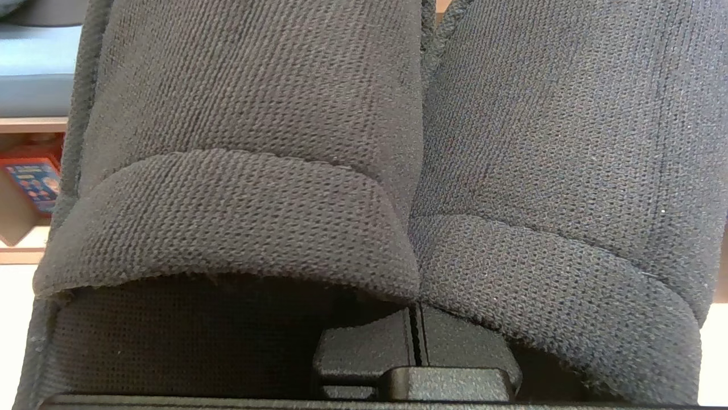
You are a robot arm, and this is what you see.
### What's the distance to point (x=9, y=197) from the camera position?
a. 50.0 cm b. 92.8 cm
b

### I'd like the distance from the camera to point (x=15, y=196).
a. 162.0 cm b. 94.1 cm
b

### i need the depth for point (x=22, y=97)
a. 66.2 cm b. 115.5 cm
a

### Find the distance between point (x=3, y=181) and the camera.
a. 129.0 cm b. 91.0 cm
b

